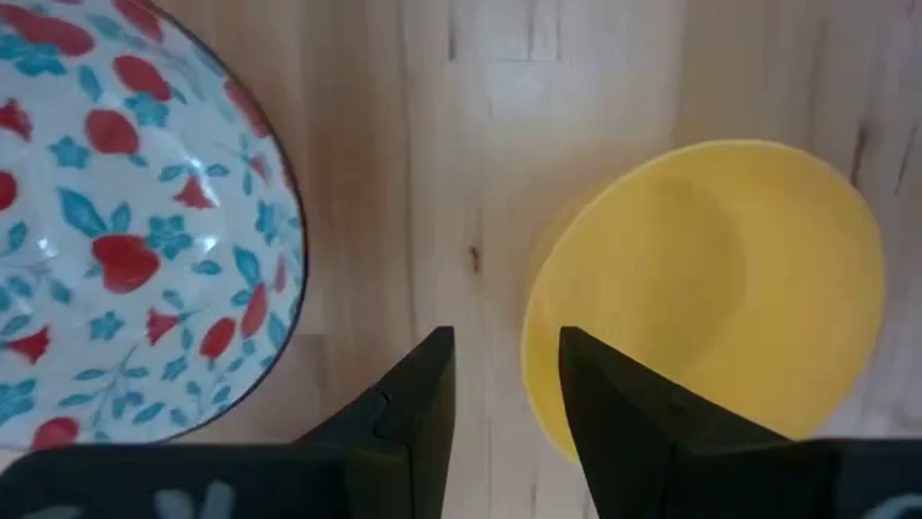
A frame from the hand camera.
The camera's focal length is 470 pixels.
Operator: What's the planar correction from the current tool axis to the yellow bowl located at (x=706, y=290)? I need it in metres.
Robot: 0.09 metres to the right / 0.02 metres down.
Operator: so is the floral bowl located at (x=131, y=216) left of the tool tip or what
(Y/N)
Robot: Y.
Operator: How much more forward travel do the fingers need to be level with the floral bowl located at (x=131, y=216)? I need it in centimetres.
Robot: About 5 centimetres.
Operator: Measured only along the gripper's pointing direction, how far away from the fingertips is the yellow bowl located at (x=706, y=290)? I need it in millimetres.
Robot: About 76 millimetres.
